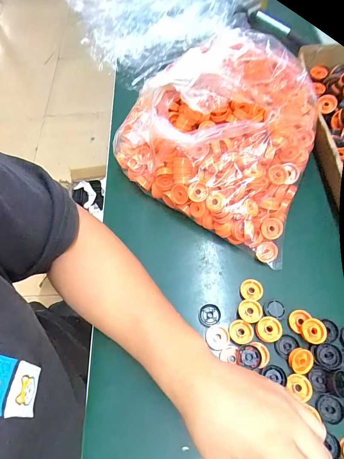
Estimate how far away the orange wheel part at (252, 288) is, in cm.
34.5
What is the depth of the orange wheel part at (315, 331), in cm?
31.6
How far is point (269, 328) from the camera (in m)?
0.315
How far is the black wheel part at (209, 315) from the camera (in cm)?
33.9
